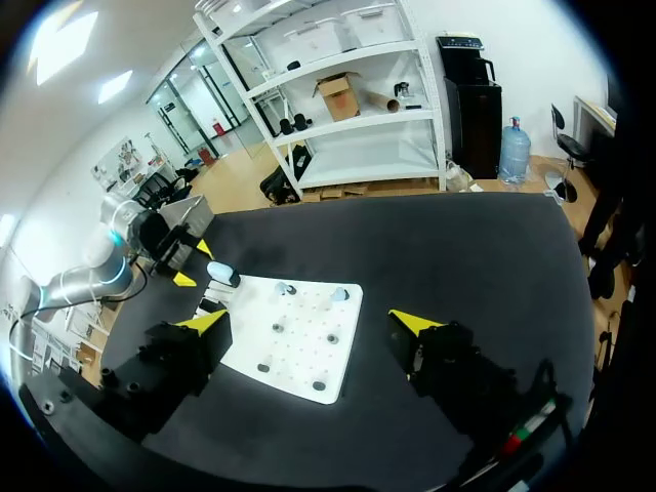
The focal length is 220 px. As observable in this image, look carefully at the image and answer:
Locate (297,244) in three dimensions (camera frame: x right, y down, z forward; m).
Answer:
(-0.031, 0.009, 0.383)

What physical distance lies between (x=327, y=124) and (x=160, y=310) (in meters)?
1.29

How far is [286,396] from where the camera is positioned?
215 millimetres

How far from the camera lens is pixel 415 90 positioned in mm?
1203

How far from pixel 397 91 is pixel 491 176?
0.90 metres

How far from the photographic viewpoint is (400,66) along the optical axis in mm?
1099

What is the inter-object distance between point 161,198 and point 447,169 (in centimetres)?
340.4

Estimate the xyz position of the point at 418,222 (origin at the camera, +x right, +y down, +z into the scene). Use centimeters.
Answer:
(16.2, -2.6, 31.3)

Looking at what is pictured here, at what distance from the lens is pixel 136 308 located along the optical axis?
46.4 centimetres

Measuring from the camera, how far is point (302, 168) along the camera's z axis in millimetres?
1837

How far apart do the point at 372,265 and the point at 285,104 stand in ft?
5.80

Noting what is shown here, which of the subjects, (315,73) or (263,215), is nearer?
(263,215)

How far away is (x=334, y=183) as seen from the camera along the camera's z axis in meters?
1.60

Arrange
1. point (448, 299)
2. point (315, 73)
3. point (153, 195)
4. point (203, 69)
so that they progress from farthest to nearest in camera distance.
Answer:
1. point (153, 195)
2. point (203, 69)
3. point (315, 73)
4. point (448, 299)

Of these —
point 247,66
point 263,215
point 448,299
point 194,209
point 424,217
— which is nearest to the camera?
point 448,299

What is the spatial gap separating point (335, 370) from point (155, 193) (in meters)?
3.42

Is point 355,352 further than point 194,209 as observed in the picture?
No

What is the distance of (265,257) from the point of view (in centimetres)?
39.1

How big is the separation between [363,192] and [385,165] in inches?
10.33

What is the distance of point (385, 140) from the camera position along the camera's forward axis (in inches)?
65.82

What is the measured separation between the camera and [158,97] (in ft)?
8.97

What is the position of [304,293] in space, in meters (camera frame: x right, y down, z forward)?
(-0.015, 0.078, 0.304)
